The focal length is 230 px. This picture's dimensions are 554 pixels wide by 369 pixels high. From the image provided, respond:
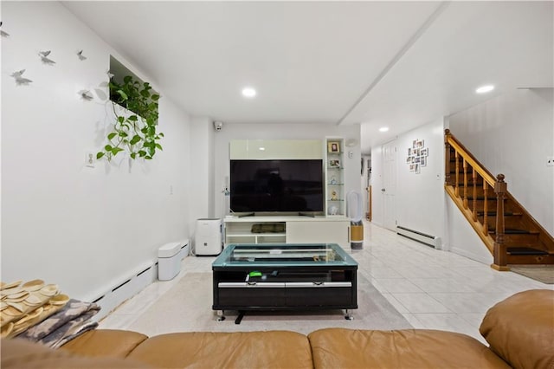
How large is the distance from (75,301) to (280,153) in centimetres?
367

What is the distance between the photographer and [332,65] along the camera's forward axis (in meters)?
2.43

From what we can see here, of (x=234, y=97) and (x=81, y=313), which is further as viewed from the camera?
(x=234, y=97)

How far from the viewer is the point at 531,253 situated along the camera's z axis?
318cm

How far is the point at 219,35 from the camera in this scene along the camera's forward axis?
6.40 feet

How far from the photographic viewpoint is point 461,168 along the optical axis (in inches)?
177

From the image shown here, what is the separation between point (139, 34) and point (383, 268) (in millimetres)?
3715

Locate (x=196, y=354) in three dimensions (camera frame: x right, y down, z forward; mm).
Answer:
(-302, 641, 883)

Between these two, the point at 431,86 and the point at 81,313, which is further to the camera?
the point at 431,86

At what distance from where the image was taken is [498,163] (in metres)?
4.00

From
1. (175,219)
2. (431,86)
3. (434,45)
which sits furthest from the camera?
(175,219)

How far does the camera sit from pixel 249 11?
1.69m

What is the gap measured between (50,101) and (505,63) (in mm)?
3974

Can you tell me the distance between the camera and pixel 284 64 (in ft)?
7.91

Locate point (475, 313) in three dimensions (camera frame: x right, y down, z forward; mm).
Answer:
(1687, 1092, 1989)

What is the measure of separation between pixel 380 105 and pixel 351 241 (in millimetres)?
2303

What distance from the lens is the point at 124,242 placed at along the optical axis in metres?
2.24

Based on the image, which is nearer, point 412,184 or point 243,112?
point 243,112

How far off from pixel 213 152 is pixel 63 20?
287cm

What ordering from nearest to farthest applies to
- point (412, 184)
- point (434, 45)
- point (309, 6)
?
point (309, 6) < point (434, 45) < point (412, 184)

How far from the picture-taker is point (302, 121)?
176 inches

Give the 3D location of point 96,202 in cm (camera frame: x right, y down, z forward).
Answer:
(-147, 14, 190)

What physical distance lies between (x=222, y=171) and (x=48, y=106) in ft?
9.98
